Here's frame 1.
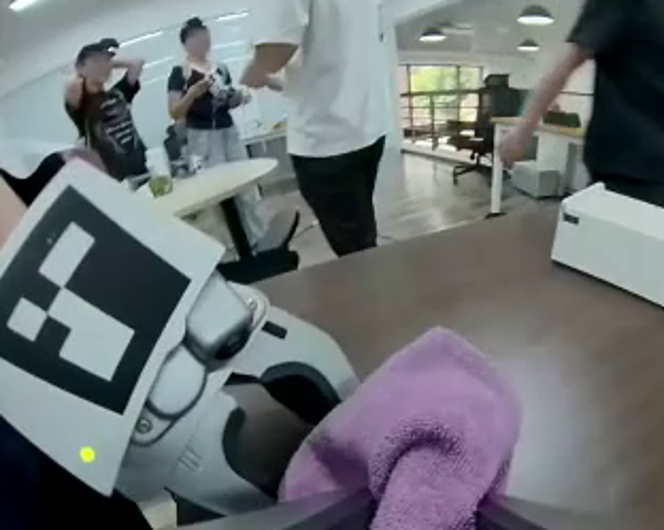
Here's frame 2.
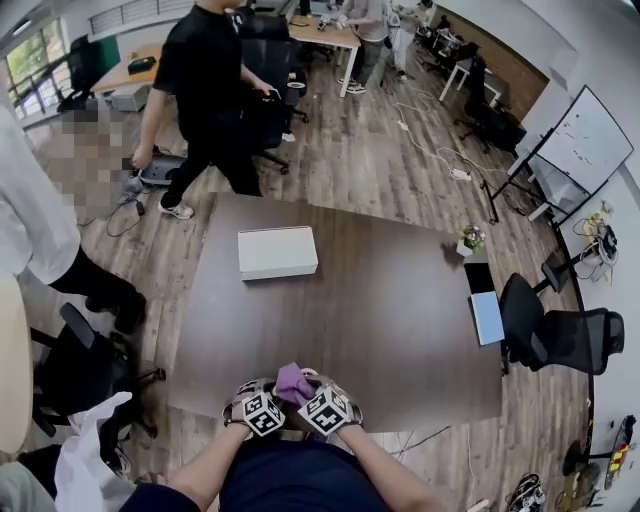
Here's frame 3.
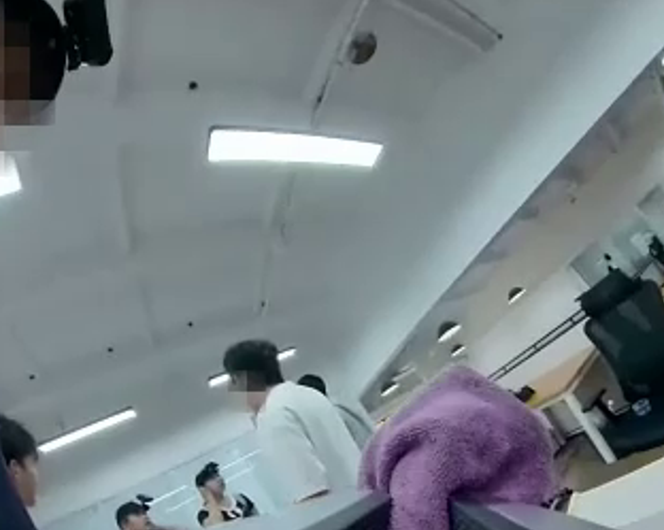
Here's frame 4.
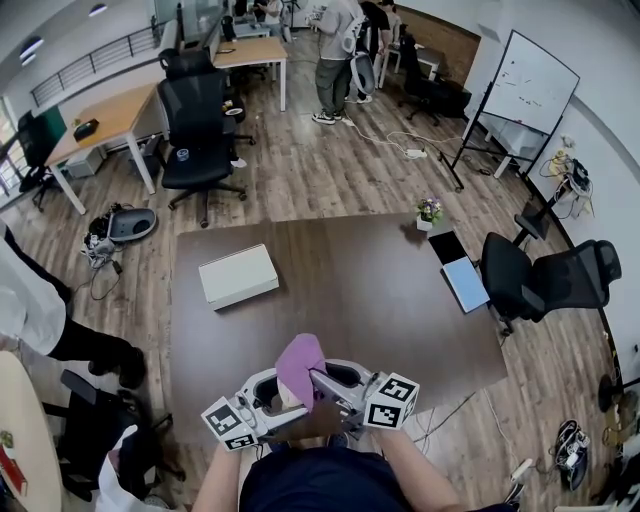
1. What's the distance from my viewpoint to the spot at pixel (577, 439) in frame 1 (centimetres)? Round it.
15
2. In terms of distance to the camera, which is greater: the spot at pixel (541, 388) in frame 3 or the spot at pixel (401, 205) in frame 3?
spot at pixel (401, 205) in frame 3
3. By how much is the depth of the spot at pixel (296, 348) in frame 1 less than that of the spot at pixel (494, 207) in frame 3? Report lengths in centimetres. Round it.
274
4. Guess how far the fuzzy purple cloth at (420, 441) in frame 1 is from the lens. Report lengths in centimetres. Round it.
9
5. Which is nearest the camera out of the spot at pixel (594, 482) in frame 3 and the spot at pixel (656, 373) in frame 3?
spot at pixel (594, 482) in frame 3
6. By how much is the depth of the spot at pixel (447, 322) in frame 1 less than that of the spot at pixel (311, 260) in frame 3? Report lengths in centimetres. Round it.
452
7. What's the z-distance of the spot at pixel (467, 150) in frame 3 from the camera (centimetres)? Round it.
309
